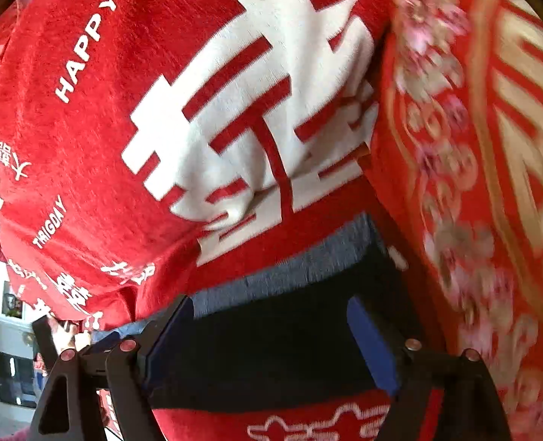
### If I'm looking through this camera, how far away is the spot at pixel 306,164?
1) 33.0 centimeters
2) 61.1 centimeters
1

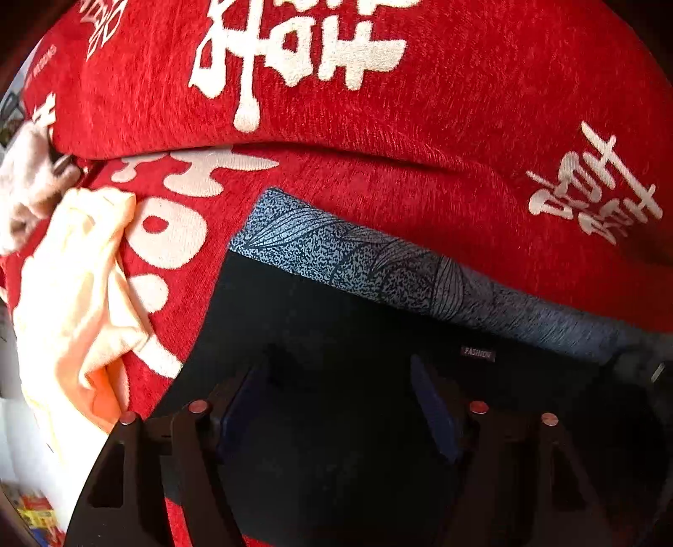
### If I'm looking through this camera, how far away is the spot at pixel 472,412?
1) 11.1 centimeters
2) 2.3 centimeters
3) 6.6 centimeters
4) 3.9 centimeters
3

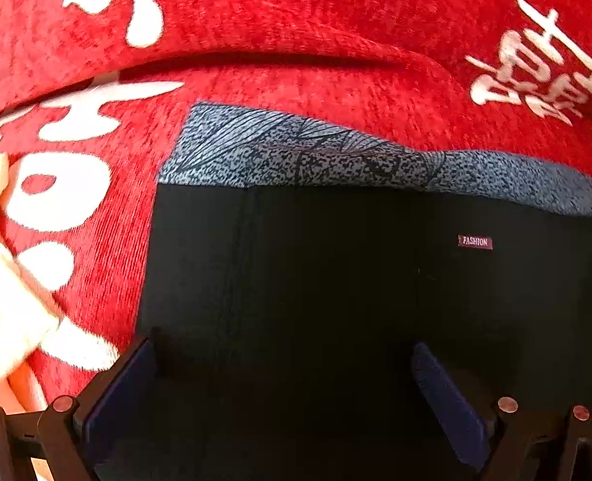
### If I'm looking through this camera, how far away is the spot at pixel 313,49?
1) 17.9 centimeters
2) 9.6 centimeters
1

